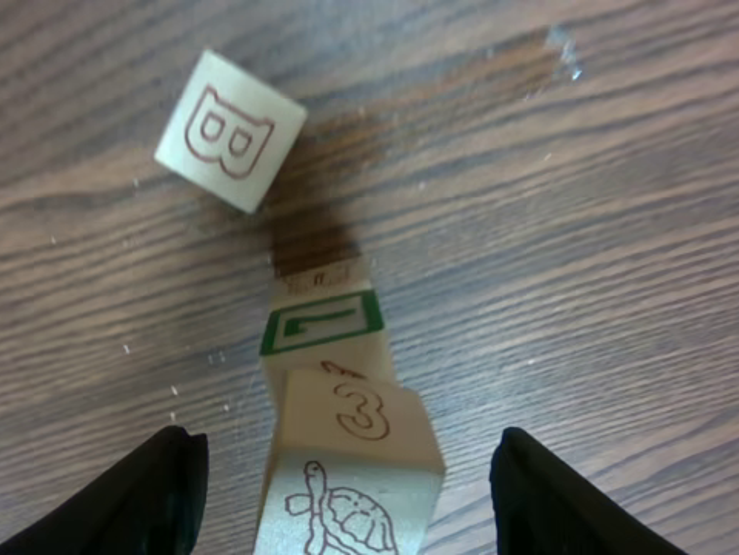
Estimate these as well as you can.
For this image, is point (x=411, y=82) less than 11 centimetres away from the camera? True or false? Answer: false
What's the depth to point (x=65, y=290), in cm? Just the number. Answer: 16.1
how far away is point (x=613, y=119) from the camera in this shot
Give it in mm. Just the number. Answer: 163
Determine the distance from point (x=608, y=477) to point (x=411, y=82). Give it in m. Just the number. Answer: 0.170
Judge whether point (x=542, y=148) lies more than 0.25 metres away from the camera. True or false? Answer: false
